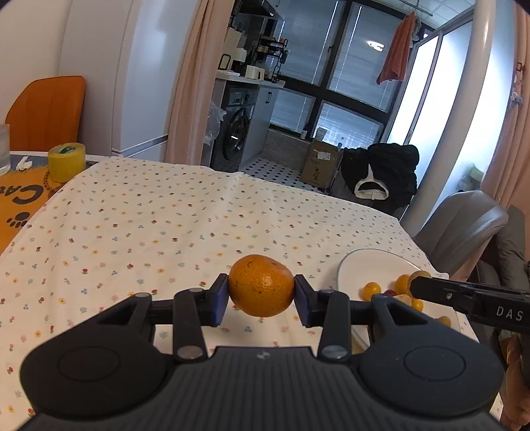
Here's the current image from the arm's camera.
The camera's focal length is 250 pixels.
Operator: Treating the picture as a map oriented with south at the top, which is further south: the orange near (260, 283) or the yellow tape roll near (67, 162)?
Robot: the yellow tape roll
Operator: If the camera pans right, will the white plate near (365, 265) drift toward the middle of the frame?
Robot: yes
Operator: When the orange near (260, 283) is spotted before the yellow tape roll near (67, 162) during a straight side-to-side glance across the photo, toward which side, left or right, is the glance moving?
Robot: left
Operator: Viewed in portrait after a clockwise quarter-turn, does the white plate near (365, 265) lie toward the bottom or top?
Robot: bottom
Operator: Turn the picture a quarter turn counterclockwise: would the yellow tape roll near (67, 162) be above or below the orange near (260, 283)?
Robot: below
